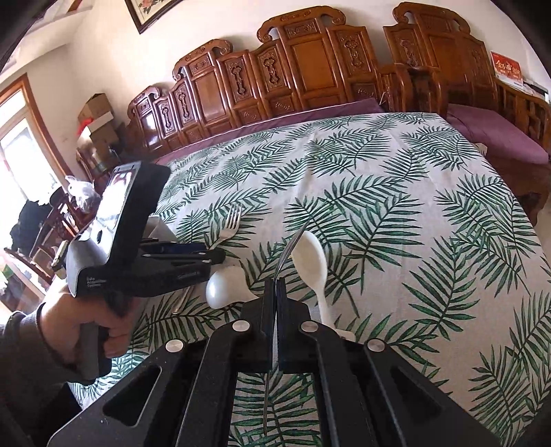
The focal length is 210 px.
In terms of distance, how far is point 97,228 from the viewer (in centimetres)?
13.0

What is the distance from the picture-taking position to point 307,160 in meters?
0.37

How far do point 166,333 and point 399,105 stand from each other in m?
0.83

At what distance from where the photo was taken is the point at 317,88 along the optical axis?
0.95 metres

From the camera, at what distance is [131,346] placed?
203 mm

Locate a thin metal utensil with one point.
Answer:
(291, 246)

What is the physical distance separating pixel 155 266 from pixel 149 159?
195.8 centimetres

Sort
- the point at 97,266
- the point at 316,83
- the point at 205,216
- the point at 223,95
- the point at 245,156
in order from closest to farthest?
the point at 97,266 → the point at 205,216 → the point at 245,156 → the point at 316,83 → the point at 223,95

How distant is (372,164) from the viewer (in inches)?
11.89

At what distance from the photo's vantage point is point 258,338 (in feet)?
0.25

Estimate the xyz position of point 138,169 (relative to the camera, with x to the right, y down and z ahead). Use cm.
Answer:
(-9.8, -4.6, 12.6)

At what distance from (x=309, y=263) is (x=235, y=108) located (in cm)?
128.8

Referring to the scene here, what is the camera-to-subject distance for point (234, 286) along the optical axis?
0.653 feet

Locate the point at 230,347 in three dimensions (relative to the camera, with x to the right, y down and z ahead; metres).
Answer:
(-0.016, 0.041, 0.066)

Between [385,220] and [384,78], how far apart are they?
2.786ft

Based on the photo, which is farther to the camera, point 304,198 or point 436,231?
point 304,198

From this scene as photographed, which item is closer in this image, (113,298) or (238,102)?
(113,298)

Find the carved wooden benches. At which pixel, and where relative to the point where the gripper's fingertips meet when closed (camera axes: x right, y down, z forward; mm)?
(303, 69), offset (160, -932, 776)

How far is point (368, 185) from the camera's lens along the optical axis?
270 mm
